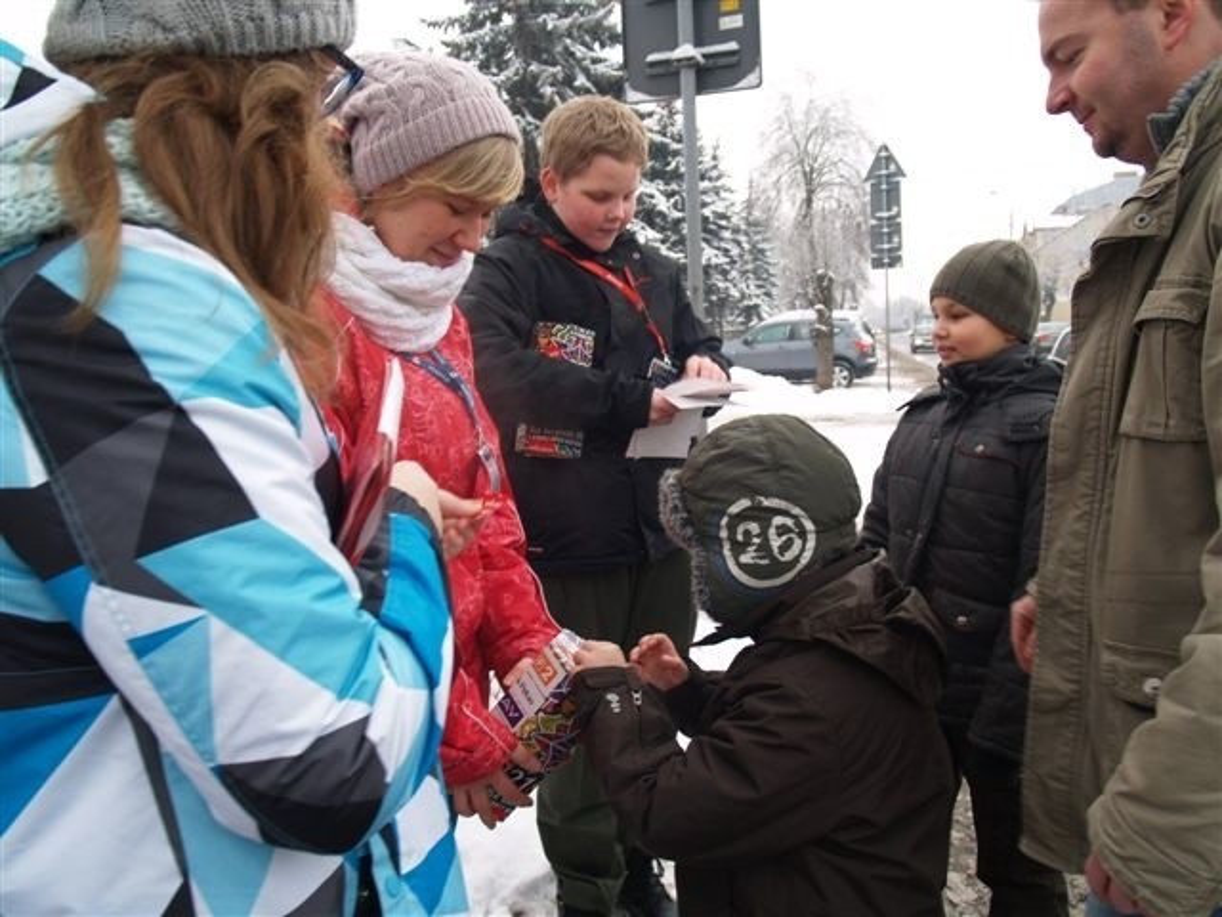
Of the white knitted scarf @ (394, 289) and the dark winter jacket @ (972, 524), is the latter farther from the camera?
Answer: yes
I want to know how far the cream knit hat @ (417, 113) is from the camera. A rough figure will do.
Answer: approx. 191 cm
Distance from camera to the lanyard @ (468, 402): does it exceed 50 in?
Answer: yes
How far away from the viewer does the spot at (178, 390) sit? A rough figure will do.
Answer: approx. 130 cm
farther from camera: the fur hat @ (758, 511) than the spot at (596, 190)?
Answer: no
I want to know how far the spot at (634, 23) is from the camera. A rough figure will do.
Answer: approx. 366 cm
